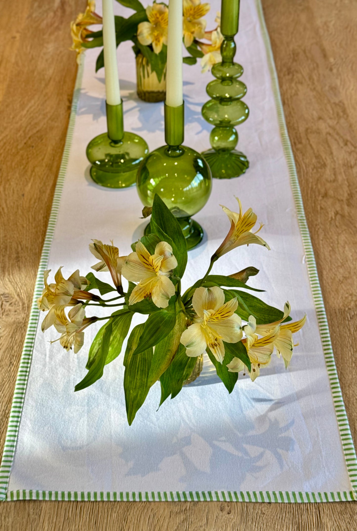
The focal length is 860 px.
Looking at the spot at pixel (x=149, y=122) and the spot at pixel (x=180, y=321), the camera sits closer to the spot at pixel (x=180, y=321).
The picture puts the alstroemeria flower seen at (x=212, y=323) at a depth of 34 inches.
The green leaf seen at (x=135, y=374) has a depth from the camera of 38 inches.
